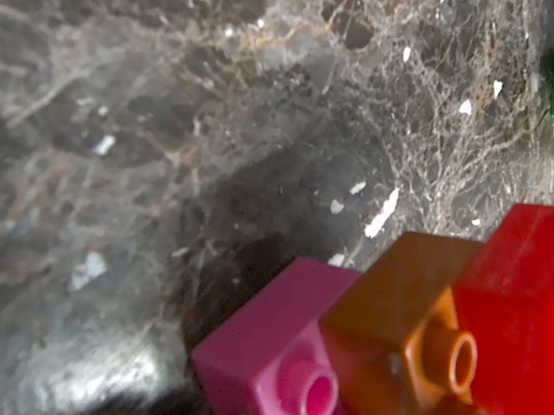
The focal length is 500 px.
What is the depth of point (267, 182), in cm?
10.8
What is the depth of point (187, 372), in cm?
9.4
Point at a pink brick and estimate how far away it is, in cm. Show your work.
Pixel: (262, 362)
Endpoints: (203, 389), (337, 389)
Apparent size = 337 − 203 = 134 px
Physical size ≈ 2.5 cm
Depth = focal length × physical size ÷ apparent size = 500 × 2.5 ÷ 134 = 9.3 cm
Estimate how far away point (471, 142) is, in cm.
18.2
